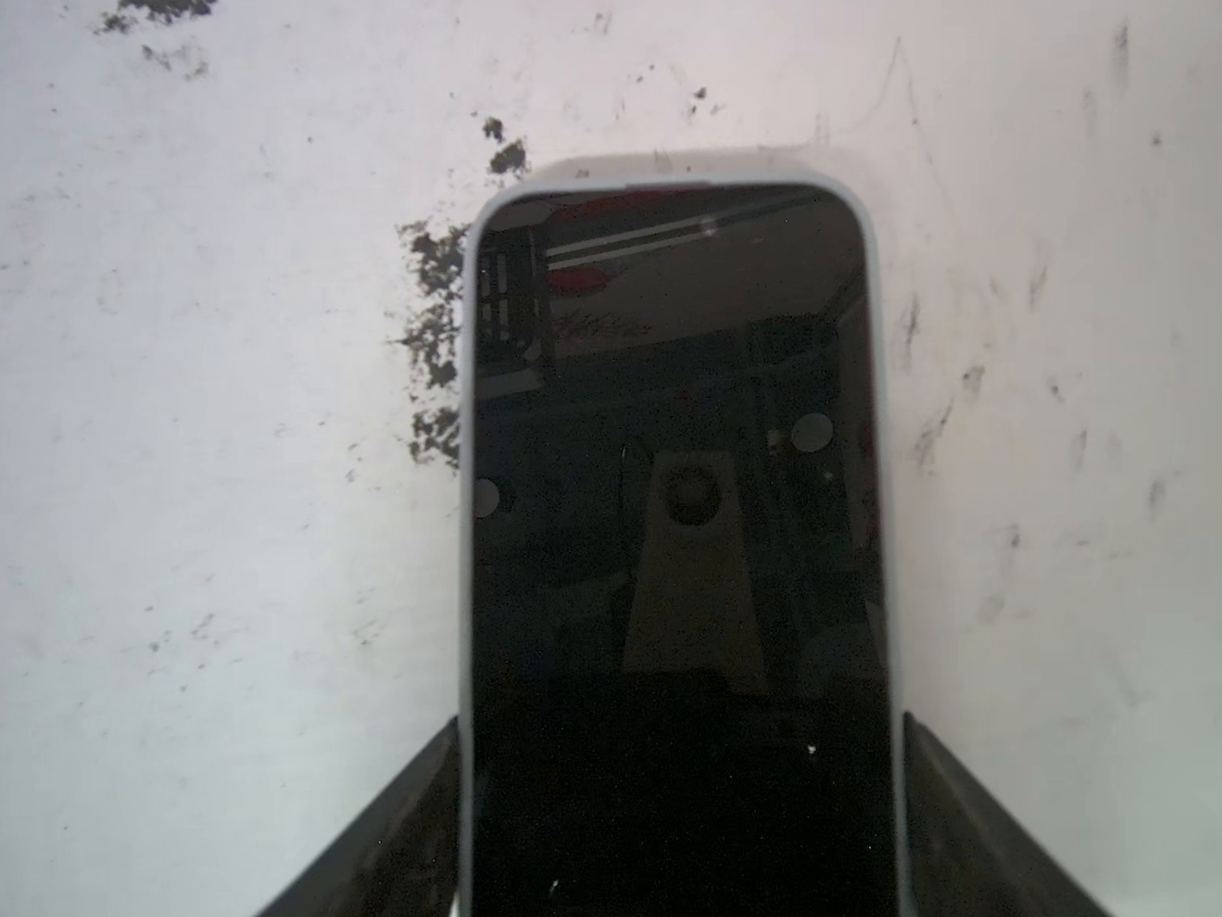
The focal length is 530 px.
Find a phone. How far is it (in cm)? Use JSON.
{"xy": [684, 783], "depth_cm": 9.0}
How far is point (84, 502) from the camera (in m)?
0.10
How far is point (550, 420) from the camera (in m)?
0.10
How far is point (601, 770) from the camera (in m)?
0.09
